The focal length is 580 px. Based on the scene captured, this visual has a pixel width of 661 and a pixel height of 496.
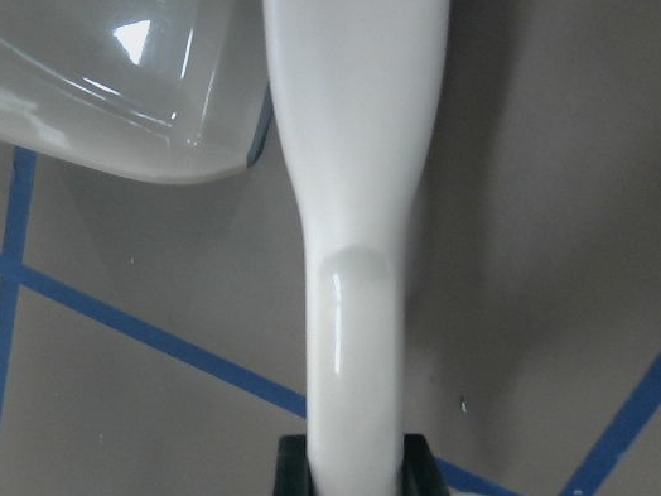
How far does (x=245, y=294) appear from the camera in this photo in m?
0.220

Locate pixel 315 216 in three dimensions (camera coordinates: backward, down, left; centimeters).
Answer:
(-13.2, -0.7, 0.3)

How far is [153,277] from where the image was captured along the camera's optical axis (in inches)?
8.96

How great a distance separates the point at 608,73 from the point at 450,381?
0.112 meters

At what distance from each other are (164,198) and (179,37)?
0.057m

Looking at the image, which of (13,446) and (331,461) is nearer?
(331,461)

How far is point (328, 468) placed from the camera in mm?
132

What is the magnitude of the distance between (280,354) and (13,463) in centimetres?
16.3

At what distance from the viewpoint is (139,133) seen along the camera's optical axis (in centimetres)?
20.9

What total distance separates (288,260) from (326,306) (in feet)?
0.270

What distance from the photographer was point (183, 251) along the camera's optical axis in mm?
221

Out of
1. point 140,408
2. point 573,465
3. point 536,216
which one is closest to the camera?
point 536,216

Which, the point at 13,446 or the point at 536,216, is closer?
the point at 536,216

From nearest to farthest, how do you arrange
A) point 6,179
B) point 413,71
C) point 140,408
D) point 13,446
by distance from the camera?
point 413,71
point 6,179
point 140,408
point 13,446

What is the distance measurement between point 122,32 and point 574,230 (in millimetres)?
162

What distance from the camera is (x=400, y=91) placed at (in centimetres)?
12.7

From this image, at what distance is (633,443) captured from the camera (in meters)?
0.201

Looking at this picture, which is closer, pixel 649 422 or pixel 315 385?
pixel 315 385

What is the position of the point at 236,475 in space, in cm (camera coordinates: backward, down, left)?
(-24.9, 9.8, 4.0)

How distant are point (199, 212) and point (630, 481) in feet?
0.591

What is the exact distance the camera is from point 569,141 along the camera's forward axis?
175 millimetres

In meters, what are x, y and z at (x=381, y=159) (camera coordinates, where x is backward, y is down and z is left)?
(-0.127, -0.019, -0.011)

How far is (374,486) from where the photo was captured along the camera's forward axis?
13.2 cm
